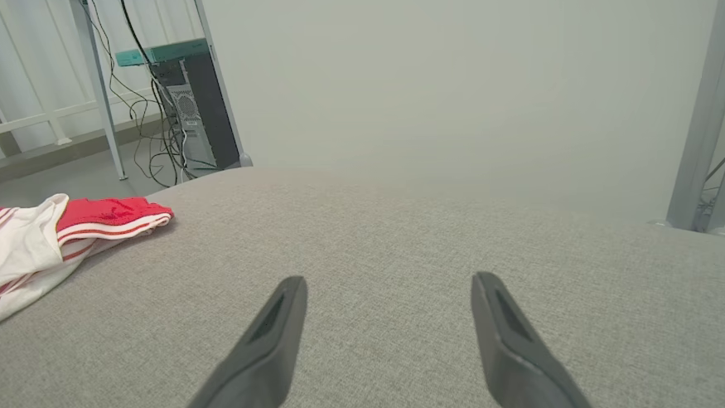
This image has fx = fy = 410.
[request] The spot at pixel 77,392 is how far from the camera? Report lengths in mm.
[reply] 220
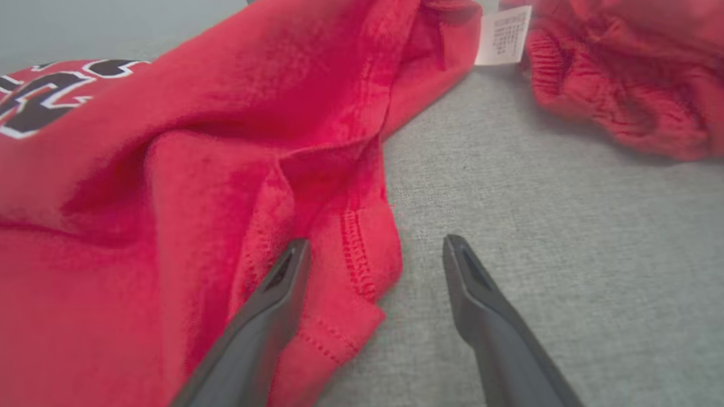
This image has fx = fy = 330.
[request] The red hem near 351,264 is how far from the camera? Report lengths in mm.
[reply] 107
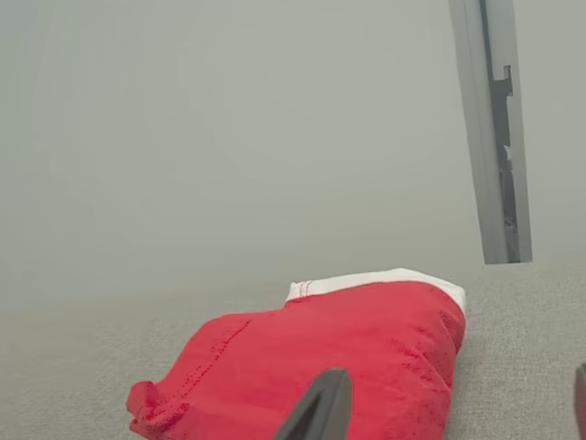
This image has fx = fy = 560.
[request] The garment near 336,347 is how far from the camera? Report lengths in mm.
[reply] 264
